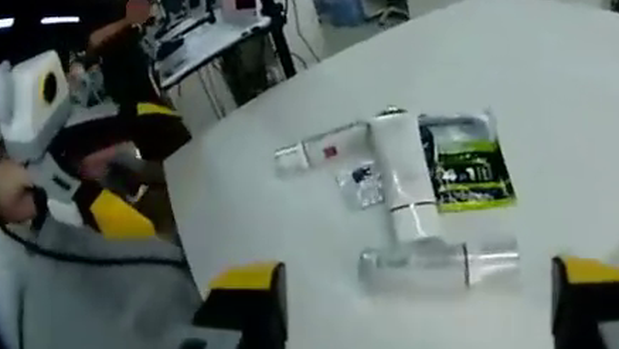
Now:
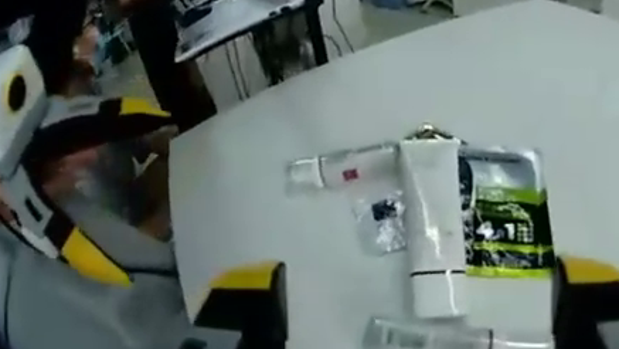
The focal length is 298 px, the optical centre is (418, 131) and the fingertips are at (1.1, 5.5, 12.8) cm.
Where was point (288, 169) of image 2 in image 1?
[276, 158]
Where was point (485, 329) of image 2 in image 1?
[458, 245]
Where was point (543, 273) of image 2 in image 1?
[506, 202]
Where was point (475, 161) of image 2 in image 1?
[434, 126]
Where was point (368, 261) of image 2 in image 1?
[354, 216]
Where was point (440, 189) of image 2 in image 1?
[406, 148]
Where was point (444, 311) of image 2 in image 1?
[417, 234]
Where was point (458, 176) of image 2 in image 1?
[420, 138]
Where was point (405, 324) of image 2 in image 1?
[390, 253]
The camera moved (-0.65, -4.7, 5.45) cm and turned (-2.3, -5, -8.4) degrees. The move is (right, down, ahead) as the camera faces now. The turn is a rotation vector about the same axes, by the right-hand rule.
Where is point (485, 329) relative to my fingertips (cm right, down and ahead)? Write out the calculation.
Match in image 1: (458, 245)
Lens distortion: too large to triangulate
Depth ≈ 15.8 cm
Right of the camera ≈ 4.3 cm
Down from the camera ≈ 12.9 cm
From the fingertips = (right, down, depth) − fingertips = (4.3, 12.9, 15.8) − (1.1, 5.5, 12.8) = (3.2, 7.4, 3.0) cm
Between the fingers? no
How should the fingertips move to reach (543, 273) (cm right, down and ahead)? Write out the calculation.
Match in image 1: (506, 202)
Lens distortion: too large to triangulate
Depth ≈ 20.9 cm
Right of the camera ≈ 10.3 cm
Down from the camera ≈ 11.6 cm
From the fingertips = (right, down, depth) − fingertips = (10.3, 11.6, 20.9) − (1.1, 5.5, 12.8) = (9.2, 6.1, 8.1) cm
Between the fingers? no
